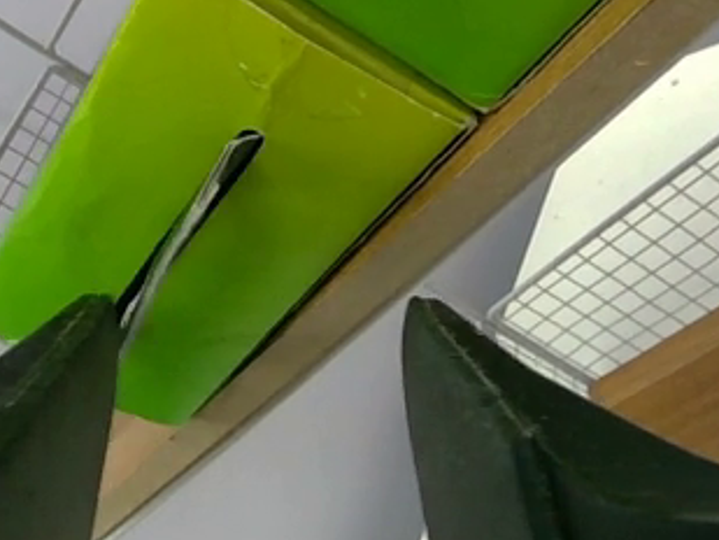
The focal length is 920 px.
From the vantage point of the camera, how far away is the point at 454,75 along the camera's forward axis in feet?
0.436

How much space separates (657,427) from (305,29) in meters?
0.342

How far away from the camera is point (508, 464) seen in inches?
3.49

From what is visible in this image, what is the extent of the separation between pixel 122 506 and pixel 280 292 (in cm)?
10.0

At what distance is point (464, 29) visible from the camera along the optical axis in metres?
0.127

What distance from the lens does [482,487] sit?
98 mm

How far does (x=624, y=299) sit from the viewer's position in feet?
1.604

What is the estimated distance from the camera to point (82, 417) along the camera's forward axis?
0.127 m

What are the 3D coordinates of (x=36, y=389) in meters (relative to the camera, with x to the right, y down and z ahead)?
(-0.036, 0.014, 0.101)

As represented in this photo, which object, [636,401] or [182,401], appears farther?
[636,401]

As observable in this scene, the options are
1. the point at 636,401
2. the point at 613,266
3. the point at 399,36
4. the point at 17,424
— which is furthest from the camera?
the point at 613,266

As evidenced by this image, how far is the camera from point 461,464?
4.27 inches

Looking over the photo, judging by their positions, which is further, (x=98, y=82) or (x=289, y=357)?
(x=289, y=357)

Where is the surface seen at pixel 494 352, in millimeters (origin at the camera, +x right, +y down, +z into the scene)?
(16, 10, 118)

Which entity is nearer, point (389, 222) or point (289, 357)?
point (389, 222)

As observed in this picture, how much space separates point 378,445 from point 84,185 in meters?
0.461

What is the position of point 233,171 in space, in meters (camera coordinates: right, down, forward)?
(-0.020, -0.016, 0.143)

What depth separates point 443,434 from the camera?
11.9 cm

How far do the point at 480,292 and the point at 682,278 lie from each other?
192mm

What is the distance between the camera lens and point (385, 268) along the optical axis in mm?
158

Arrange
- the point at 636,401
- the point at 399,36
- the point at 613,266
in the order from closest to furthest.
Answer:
the point at 399,36 < the point at 636,401 < the point at 613,266

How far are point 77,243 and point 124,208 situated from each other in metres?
0.014

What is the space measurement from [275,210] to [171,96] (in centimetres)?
2.6
